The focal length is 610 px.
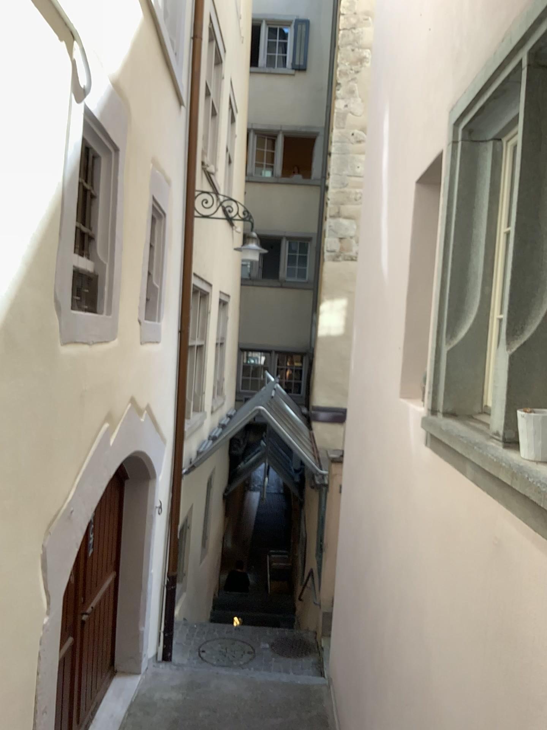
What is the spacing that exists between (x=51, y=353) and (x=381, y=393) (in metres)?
2.19

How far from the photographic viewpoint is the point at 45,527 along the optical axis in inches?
106

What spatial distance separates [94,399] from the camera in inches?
130

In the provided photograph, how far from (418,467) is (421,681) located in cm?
87

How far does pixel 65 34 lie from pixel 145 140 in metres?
1.67

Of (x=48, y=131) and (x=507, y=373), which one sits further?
(x=48, y=131)

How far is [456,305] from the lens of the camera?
2.65 metres

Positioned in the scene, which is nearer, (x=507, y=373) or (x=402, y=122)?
(x=507, y=373)

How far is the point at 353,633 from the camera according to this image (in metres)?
4.39

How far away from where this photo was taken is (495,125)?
7.73 feet

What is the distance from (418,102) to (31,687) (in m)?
3.43

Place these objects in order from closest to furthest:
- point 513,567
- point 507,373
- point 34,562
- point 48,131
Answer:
point 513,567 < point 507,373 < point 48,131 < point 34,562

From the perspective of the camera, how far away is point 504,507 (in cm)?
173

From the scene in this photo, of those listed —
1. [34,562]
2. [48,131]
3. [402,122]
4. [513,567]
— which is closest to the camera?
[513,567]

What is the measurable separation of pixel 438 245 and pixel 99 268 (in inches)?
72.1

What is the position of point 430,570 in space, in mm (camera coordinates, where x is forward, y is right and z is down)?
(2514, 639, 851)

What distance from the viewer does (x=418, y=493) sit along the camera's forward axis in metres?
2.76

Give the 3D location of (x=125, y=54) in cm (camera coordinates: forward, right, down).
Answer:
(341, -83, -172)

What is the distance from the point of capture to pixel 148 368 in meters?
4.89

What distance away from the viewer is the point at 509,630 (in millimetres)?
1637

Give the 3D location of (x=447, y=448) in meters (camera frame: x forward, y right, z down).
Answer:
(2.30, 0.65, 0.32)

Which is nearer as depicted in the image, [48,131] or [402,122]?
[48,131]

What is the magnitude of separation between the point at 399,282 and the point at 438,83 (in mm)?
1110
